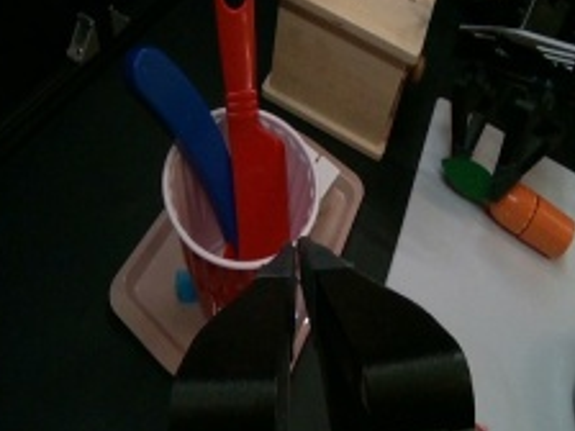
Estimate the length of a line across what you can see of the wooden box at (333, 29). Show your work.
True size ~ 14.1 cm
Edge pixels: (279, 7), (417, 63)
Size in pixels = sqrt((417 - 279)**2 + (63 - 7)**2) = 149 px
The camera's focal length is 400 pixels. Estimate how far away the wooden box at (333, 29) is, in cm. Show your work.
Depth = focal length * true size / size in pixels = 400 * 14.1 / 149 = 37.9 cm
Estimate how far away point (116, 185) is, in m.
0.378
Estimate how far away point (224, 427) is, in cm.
6.9
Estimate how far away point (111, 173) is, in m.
0.384
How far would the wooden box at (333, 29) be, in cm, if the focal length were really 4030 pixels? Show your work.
Depth = focal length * true size / size in pixels = 4030 * 14.1 / 149 = 381.4 cm
